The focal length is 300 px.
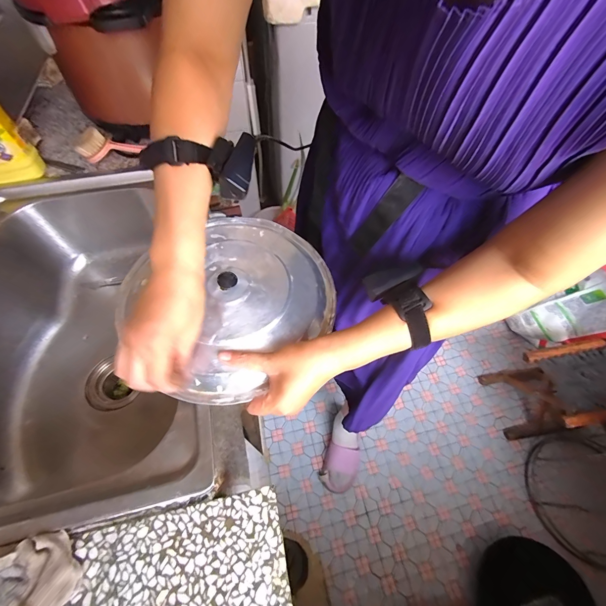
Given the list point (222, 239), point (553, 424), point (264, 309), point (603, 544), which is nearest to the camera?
point (264, 309)

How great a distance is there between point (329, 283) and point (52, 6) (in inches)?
21.97

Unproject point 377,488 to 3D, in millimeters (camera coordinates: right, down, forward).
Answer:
(251, 627, 1012)

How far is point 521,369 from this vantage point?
1193mm

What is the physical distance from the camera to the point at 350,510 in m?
0.993

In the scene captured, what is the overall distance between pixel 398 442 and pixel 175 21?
1.208 m

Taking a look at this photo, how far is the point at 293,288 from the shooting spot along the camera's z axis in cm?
42.9

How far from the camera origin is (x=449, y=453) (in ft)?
3.459

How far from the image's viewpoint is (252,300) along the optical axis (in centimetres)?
41.0

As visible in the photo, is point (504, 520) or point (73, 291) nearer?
point (73, 291)

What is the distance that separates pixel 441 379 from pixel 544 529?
1.736ft

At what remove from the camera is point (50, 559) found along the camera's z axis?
275 mm

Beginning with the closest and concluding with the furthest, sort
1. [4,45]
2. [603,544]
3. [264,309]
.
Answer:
[264,309]
[4,45]
[603,544]

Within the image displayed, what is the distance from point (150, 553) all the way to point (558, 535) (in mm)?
1190

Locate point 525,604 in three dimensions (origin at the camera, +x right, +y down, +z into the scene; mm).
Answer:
(592, 802, 798)

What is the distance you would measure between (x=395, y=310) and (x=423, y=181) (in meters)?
0.144

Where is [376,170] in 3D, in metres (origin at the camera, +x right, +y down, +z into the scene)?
(0.088, -0.159, 0.360)

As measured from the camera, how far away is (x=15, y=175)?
548 mm

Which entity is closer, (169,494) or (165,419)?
(169,494)

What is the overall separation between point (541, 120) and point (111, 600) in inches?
19.98

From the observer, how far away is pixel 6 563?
269mm

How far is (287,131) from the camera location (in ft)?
3.558

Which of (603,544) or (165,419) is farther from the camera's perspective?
(603,544)
